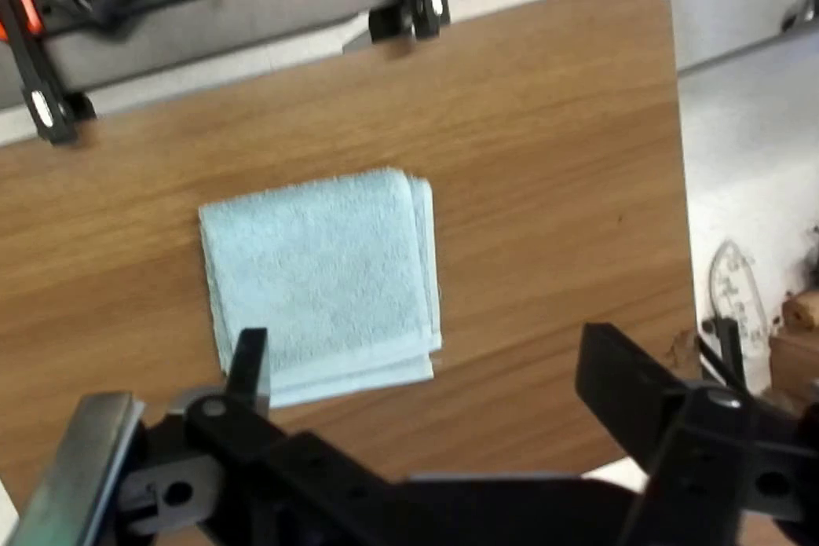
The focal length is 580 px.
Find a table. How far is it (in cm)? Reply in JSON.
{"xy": [553, 196], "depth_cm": 48.8}
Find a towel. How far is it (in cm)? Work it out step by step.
Pixel: (326, 276)
Edge pixels: (210, 310), (436, 269)
Span in the image = √((436 − 210)² + (310 − 269)²) = 230 px
True span ≈ 18.7 cm
Distance from the camera = focal length × true span / span in the image = 580 × 18.7 / 230 = 47.2 cm
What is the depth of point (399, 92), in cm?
44.1
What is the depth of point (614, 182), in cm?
49.6
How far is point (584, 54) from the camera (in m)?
0.46
